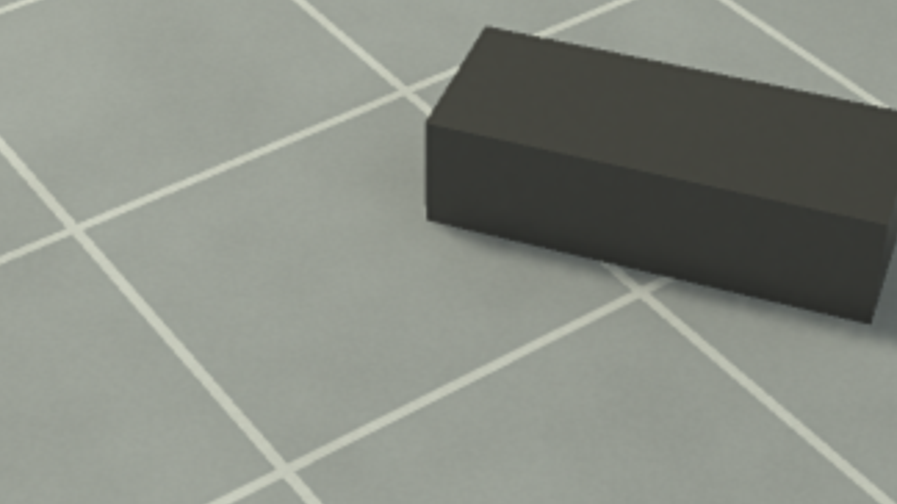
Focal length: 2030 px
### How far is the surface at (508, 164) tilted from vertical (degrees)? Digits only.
0

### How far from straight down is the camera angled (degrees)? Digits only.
49

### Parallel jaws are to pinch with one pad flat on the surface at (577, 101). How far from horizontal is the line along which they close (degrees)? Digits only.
90

